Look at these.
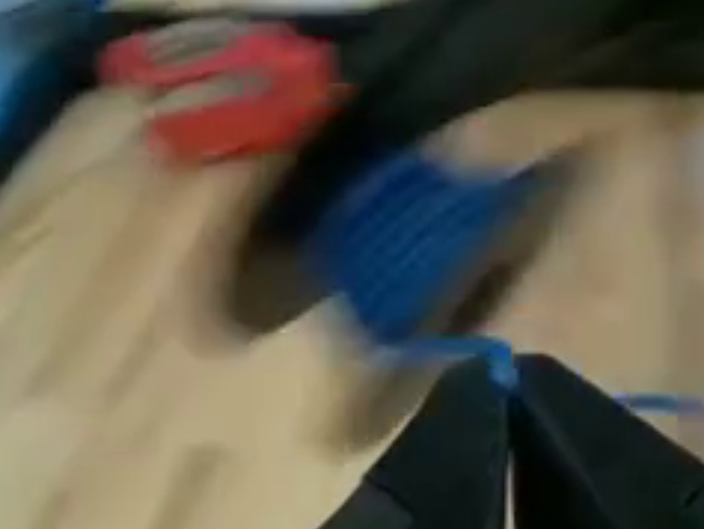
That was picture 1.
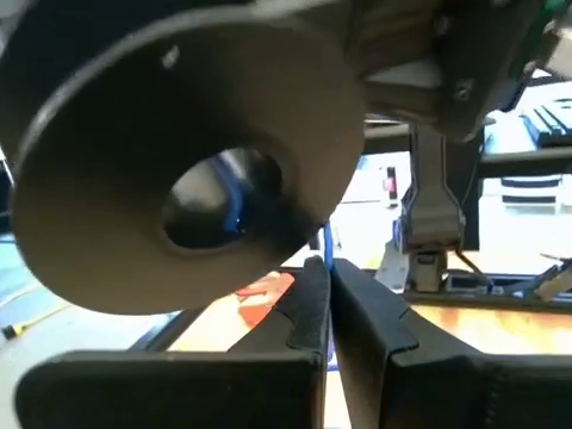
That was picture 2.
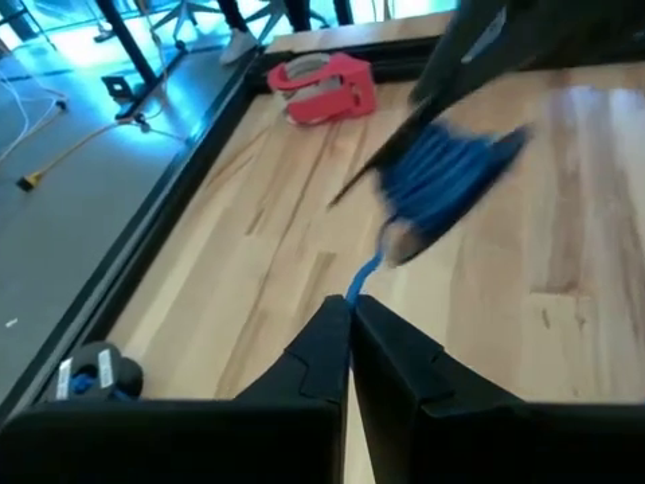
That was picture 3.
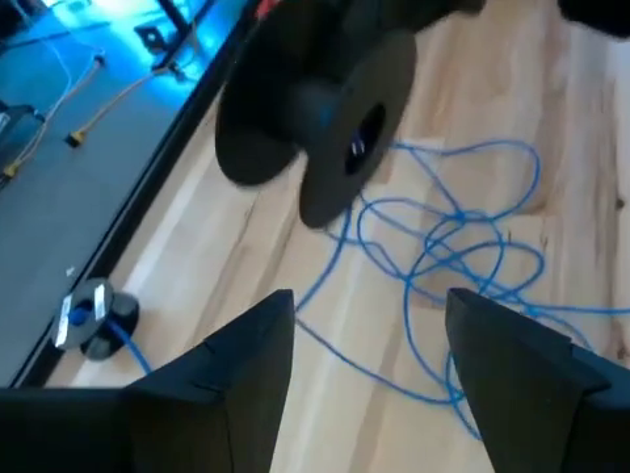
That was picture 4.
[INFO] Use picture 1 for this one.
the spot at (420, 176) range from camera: 0.163 m
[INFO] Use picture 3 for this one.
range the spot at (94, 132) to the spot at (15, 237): 0.857 m
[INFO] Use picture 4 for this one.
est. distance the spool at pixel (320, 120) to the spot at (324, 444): 0.222 m
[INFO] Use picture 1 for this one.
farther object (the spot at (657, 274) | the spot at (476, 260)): The spot at (657, 274)
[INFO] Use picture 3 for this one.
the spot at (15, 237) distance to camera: 2.089 m
